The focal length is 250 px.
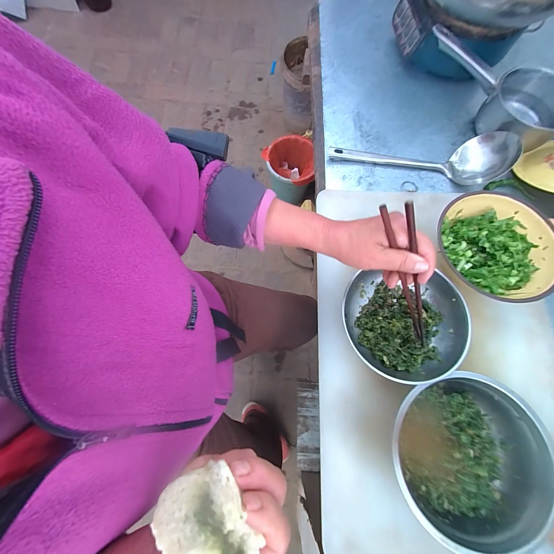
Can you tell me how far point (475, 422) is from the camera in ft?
1.155

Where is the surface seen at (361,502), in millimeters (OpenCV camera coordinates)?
(125, 333, 362)

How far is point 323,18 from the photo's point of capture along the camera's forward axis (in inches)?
26.18

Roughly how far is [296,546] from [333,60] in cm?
156.1

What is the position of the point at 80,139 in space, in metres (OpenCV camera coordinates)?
(-0.118, -0.083, 0.148)

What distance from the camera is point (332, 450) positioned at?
0.380 m

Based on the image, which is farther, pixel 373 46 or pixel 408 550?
pixel 373 46

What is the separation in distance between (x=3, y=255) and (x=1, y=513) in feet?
0.402

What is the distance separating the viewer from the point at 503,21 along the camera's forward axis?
0.474 metres

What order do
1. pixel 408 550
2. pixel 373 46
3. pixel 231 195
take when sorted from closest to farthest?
1. pixel 231 195
2. pixel 408 550
3. pixel 373 46

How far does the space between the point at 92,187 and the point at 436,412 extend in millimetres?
486

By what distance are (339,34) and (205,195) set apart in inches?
27.27

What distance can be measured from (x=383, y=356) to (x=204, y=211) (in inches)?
13.17

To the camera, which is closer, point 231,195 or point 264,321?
point 231,195

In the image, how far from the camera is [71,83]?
0.587 ft

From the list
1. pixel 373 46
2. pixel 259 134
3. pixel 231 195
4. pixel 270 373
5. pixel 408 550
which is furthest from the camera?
pixel 259 134

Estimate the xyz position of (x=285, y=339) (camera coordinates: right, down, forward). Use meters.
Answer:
(0.021, 0.154, 0.601)

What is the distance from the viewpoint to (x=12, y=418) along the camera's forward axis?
15.5 centimetres

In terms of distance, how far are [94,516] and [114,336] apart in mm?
125

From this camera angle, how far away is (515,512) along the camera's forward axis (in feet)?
1.069

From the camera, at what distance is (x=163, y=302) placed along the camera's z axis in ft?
0.686

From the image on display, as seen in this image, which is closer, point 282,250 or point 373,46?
point 373,46

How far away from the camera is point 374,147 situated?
0.546 metres
